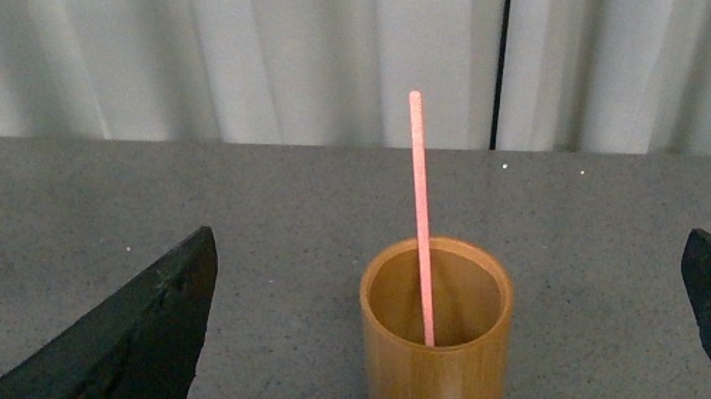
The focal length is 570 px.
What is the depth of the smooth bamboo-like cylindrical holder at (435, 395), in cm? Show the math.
Actual size ≈ 7.2 cm
Edges: (365, 344), (506, 344)
Apparent size = 506 − 365 = 141 px
Distance = focal length × actual size / apparent size = 570 × 7.2 / 141 = 29.1 cm
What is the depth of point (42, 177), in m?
0.62
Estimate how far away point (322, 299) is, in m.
0.46
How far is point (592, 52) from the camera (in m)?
0.62
